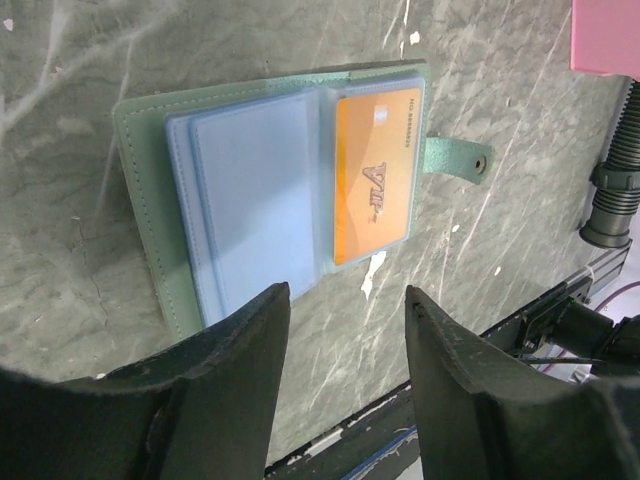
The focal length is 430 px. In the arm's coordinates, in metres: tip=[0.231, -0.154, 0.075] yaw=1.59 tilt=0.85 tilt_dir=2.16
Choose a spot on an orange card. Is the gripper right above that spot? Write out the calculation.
Orange card: pixel (372, 175)
Where the gripper would land: (262, 241)
Gap right in the picture: about 0.064 m
Gap up in the picture: about 0.015 m
Picture right, in the arm's axes = (cos(yaw), sin(yaw)) = (cos(1.59), sin(1.59)) = (-0.019, 1.000)
Picture up, in the arm's axes = (-sin(yaw), cos(yaw)) = (-1.000, -0.019)
Move = gap right * picture right + gap up * picture up = 0.064 * (-0.019, 1.000) + 0.015 * (-1.000, -0.019) = (-0.016, 0.064) m
Target = tip + move = (0.231, -0.154) + (-0.016, 0.064) = (0.215, -0.090) m
Distance to move = sqrt((-0.016)^2 + 0.064^2) = 0.066 m
Lined up (within 0.02 m)? 0.066 >= 0.02, so no
